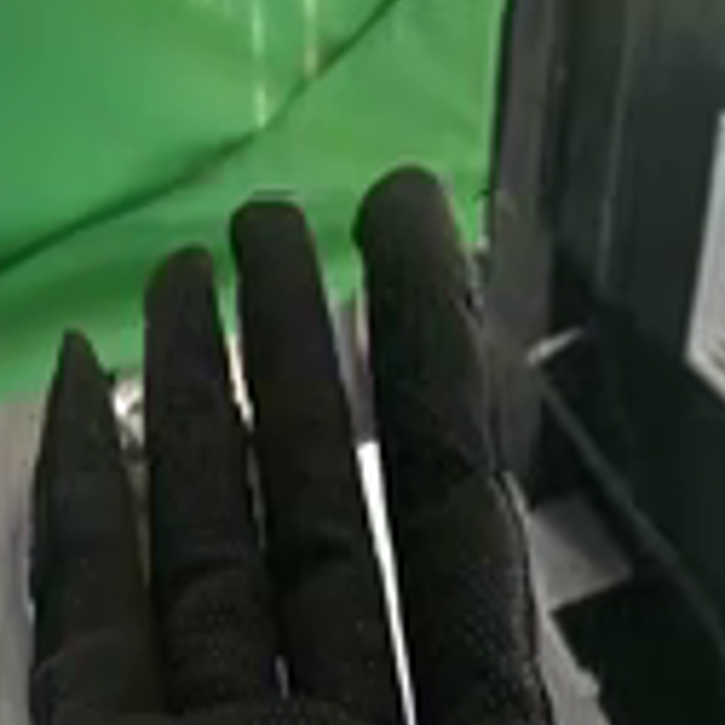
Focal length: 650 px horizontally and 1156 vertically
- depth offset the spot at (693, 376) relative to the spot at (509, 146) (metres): -0.6
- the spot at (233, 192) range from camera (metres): 1.5
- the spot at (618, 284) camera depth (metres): 2.4
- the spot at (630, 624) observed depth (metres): 2.8
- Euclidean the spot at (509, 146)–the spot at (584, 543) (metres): 1.0
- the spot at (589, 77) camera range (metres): 2.4
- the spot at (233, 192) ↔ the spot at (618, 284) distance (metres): 1.5
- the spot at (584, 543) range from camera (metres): 3.0
